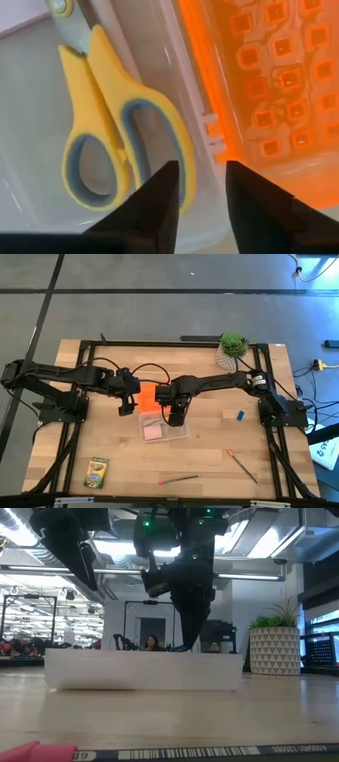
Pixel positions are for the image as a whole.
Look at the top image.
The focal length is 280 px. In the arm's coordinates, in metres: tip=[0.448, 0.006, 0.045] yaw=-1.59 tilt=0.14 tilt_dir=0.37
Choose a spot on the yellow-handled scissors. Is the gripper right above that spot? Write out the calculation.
Yellow-handled scissors: pixel (115, 134)
Where the gripper would land: (199, 141)
Offset right in the image ~ -0.043 m
Offset up in the image ~ 0.005 m
Image right, in the arm's axes = (cos(yaw), sin(yaw)) = (cos(-1.59), sin(-1.59)) = (-0.019, -1.000)
Image up, in the arm's axes = (-sin(yaw), cos(yaw)) = (1.000, -0.019)
Move = offset right * image right + offset up * image up = -0.043 * (-0.019, -1.000) + 0.005 * (1.000, -0.019) = (0.006, 0.043) m
Target = tip + move = (0.448, 0.006) + (0.006, 0.043) = (0.454, 0.049) m
Distance to move = sqrt(0.006**2 + 0.043**2) = 0.043 m
Lined up (within 0.02 m)? 0.043 >= 0.02, so no
